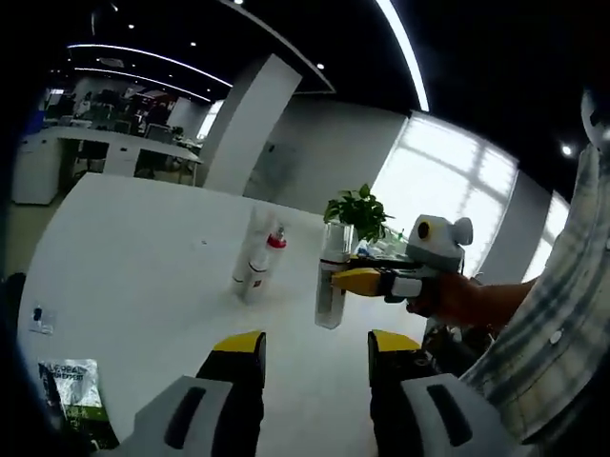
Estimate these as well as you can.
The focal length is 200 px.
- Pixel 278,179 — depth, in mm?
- 3283 mm
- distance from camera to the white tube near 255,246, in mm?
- 353 mm
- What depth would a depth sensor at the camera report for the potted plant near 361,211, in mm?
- 1080 mm
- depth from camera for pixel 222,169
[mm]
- 2426 mm
